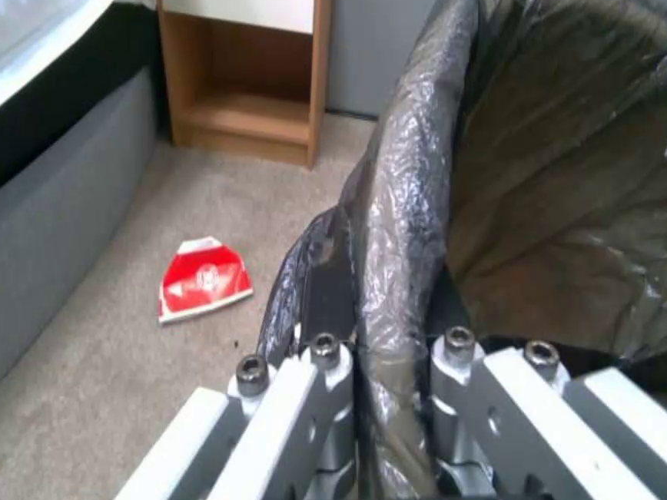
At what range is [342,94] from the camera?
127.6cm

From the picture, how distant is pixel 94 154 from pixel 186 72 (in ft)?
1.45

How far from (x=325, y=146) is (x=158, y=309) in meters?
0.63

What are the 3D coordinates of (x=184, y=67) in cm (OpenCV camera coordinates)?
(-40.5, -37.1, 101.4)

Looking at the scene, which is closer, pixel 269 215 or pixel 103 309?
pixel 103 309

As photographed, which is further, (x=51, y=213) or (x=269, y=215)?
(x=269, y=215)

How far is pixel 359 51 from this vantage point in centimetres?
119.8

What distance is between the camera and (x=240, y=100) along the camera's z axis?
3.724 feet

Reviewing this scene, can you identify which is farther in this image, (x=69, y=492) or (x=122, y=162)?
(x=122, y=162)

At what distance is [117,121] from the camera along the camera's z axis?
2.391 ft

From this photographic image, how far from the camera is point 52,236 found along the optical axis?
574 millimetres

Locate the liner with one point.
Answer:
[409, 217]

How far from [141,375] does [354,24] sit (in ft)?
3.14

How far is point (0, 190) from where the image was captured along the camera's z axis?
1.604 feet

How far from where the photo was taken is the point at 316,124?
3.341ft

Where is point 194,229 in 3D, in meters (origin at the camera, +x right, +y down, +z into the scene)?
(-0.304, -0.034, 0.822)

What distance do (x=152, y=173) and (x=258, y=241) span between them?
336 mm

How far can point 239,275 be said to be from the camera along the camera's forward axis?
0.71 meters
